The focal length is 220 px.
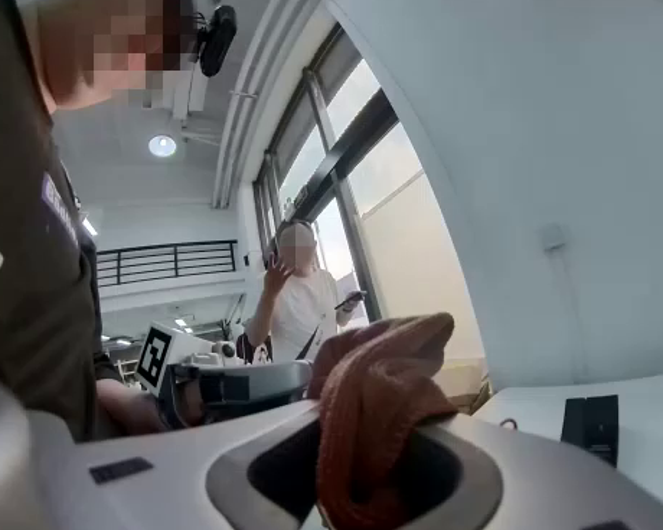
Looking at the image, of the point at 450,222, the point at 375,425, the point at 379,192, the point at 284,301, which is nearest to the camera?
the point at 375,425

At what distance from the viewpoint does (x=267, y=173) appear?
12.719 ft

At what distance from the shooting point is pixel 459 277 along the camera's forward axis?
1.143m

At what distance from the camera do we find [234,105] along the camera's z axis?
2.990m

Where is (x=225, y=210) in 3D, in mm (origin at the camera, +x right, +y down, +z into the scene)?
(-2464, -1290, 4863)

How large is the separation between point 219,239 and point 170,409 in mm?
5000

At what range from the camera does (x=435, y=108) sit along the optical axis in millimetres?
879

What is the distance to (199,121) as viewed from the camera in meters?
3.544

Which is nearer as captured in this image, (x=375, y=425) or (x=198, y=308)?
(x=375, y=425)

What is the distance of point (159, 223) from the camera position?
13.206ft

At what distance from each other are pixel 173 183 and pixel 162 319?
297.0cm

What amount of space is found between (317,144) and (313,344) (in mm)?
2419

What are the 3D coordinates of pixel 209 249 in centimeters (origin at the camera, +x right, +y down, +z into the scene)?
(-256.8, -36.1, 435.1)

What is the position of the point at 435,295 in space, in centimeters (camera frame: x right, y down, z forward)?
(66.1, 18.7, 127.0)

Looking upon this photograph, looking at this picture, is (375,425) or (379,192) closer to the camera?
(375,425)

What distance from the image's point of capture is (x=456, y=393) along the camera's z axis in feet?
2.020

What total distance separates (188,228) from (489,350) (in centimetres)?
530.8

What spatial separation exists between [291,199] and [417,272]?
1.967 metres

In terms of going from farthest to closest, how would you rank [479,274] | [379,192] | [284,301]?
[379,192], [284,301], [479,274]

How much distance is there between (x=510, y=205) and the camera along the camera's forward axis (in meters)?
0.650

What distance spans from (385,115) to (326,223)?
1.166 m

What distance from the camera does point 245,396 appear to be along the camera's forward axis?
0.156 metres

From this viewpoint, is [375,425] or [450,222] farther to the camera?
[450,222]
